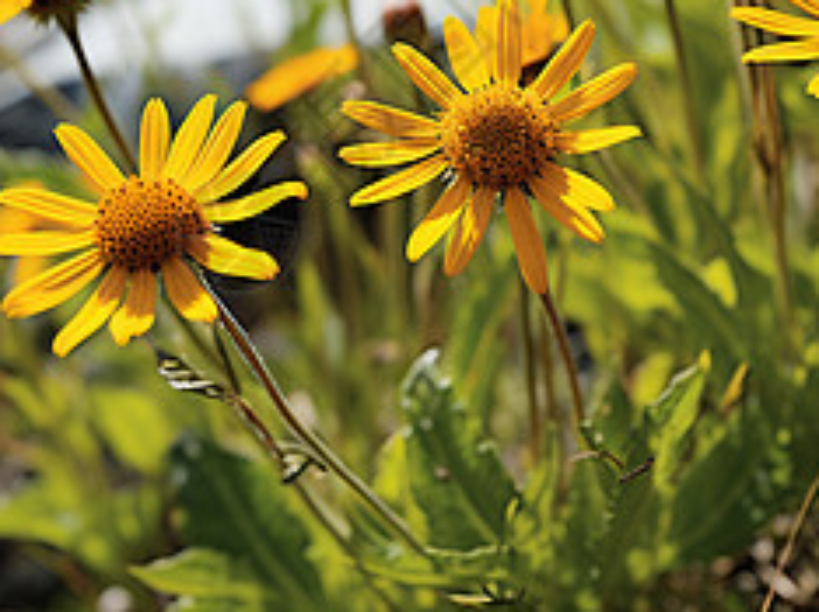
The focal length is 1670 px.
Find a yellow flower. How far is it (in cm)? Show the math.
Location: (145, 225)
Endpoints: (5, 312), (281, 138)
Size in the image = √((281 − 5)² + (312 − 138)²) = 326 px
True size ≈ 6.1 cm
Distance from the camera = focal length × true size / size in the image = 1670 × 6.1 / 326 = 31.2 cm
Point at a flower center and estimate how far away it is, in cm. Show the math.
Location: (148, 222)
Endpoints: (99, 239), (197, 204)
Size in the image = √((197 − 99)² + (239 − 204)²) = 104 px
True size ≈ 1.9 cm
Distance from the camera = focal length × true size / size in the image = 1670 × 1.9 / 104 = 30.5 cm
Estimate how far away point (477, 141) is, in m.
0.301
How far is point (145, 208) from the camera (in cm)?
30.8
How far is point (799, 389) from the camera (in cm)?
36.2
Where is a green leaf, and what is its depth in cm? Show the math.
Location: (453, 463)
Endpoints: (414, 361), (481, 543)
Size in the image = √((481 − 414)² + (543 − 361)²) = 194 px
True size ≈ 4.1 cm
Distance from the camera = focal length × true size / size in the image = 1670 × 4.1 / 194 = 35.3 cm
